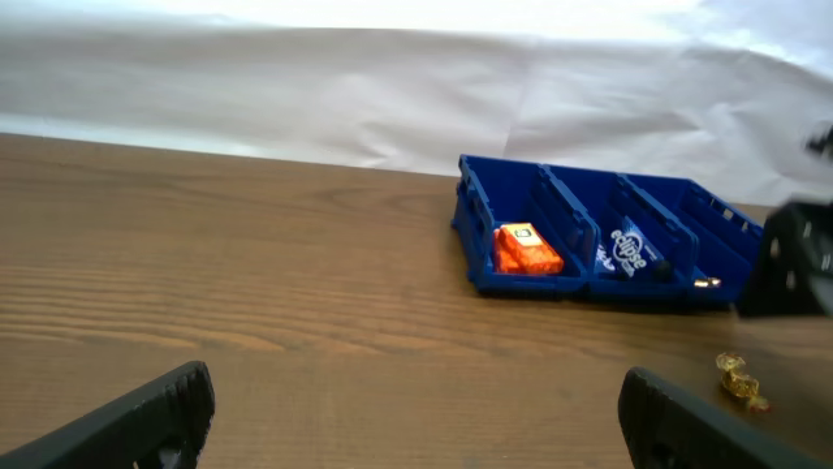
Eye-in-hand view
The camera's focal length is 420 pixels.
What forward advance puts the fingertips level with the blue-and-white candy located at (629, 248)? 0.312 m
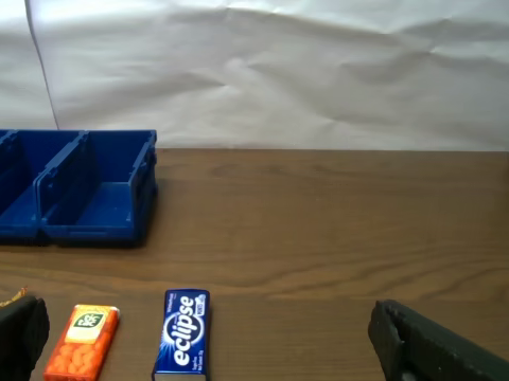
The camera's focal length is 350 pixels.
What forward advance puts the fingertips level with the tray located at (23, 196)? 0.327 m
